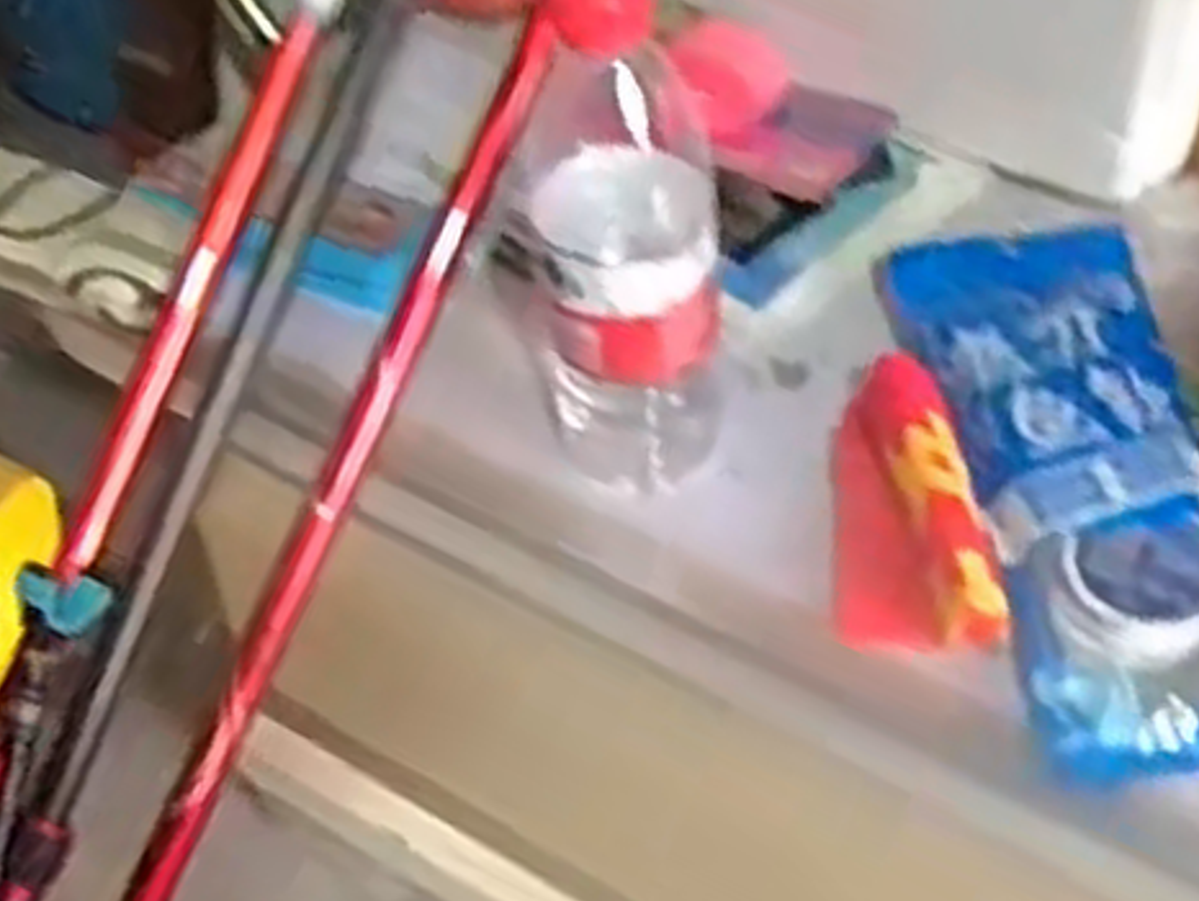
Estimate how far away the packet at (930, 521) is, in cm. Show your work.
Endpoints: (907, 352), (911, 652)
Physical size ≈ 11.0 cm
Size in pixels = √((911 − 907)² + (652 − 352)²) = 300 px
Focal length ≈ 1830 px
Depth = focal length × physical size ÷ size in pixels = 1830 × 11.0 ÷ 300 = 67.1 cm
